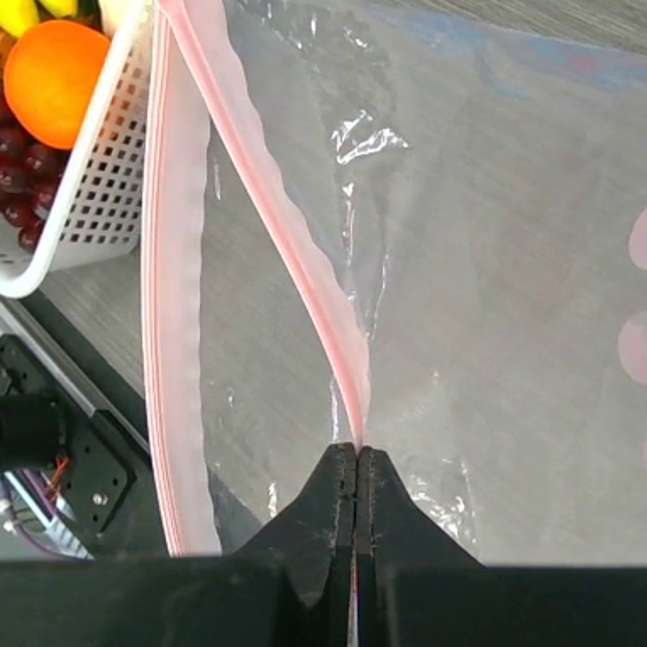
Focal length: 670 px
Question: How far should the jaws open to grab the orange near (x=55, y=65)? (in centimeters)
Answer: 5 centimeters.

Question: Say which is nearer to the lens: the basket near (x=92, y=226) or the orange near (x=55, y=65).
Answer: The orange.

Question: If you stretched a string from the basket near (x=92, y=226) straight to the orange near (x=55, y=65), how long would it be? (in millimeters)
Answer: 103 millimeters.

